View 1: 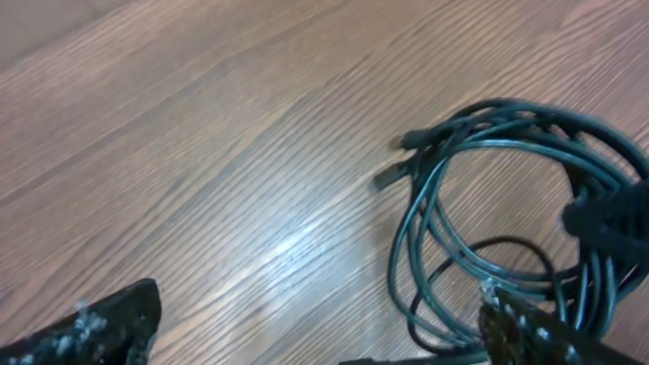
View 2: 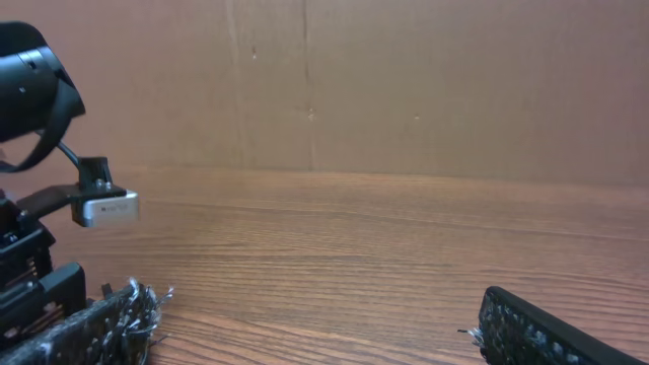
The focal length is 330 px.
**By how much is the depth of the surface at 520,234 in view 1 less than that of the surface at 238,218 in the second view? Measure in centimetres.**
16.2cm.

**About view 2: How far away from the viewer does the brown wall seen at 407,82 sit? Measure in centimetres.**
Approx. 56.1cm.

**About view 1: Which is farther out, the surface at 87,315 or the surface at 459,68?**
The surface at 459,68.

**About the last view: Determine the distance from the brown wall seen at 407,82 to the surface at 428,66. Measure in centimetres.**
Approx. 4.2cm.

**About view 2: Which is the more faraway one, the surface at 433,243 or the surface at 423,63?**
The surface at 423,63.

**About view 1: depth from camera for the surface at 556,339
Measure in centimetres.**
Approx. 6.6cm.

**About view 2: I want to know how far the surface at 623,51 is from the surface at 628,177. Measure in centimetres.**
Approx. 20.8cm.

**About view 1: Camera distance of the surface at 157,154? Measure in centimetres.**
Approx. 36.0cm.

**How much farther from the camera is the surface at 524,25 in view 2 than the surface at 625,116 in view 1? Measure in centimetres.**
9.0cm.

